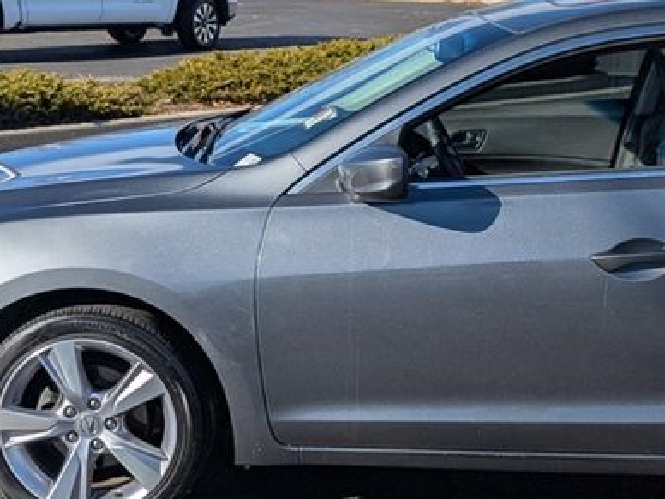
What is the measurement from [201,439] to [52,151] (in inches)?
52.6

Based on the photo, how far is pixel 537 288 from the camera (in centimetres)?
376

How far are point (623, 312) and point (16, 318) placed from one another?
180 cm

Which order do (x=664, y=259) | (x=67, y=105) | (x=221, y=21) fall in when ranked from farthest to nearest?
(x=221, y=21) > (x=67, y=105) > (x=664, y=259)

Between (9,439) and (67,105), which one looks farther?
(67,105)

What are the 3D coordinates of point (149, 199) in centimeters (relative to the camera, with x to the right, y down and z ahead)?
(-55, -15, 391)

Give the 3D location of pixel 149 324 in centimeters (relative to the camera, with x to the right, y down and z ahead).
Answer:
(-54, 22, 388)

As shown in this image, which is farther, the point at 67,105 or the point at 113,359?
the point at 67,105

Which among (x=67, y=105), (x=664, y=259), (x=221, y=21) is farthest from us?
(x=221, y=21)

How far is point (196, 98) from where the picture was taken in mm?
12424

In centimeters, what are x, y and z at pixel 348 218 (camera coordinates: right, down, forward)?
(5, -9, 383)

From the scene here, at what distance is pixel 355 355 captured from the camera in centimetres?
384

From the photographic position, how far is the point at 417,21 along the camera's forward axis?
24.2 metres

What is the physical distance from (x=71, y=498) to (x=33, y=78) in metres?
8.10

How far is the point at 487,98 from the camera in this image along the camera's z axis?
411 centimetres

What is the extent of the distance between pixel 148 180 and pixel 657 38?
63.7 inches

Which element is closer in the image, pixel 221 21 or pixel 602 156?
pixel 602 156

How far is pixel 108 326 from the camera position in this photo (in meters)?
3.87

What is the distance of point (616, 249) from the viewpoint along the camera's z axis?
375cm

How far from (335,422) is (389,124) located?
2.97ft

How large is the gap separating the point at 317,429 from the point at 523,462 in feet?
2.03

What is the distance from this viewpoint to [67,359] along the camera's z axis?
3915 millimetres

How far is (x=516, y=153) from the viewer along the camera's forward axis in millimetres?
4322
